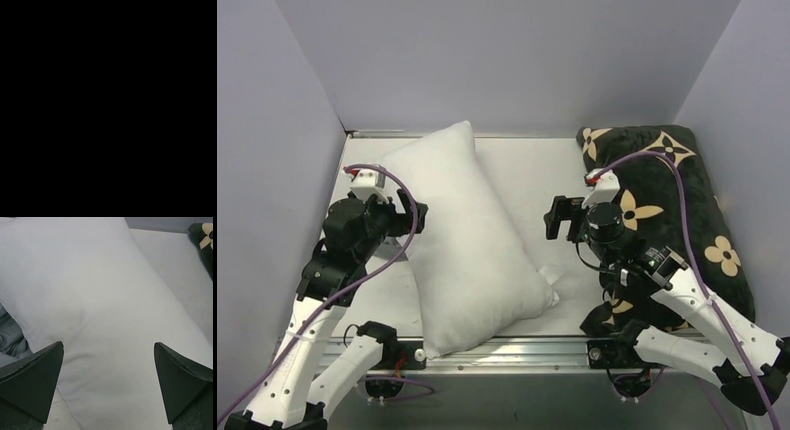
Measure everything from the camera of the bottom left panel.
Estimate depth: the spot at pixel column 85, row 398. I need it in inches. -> The spot at pixel column 85, row 398 sits about 10.3 inches away.
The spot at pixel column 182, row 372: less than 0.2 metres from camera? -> yes
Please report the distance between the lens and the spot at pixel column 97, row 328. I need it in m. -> 0.260 metres.
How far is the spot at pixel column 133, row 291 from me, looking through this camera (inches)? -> Roughly 11.3 inches.
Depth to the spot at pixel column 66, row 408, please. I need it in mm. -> That's 379 millimetres.
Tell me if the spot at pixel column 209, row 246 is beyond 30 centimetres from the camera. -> yes
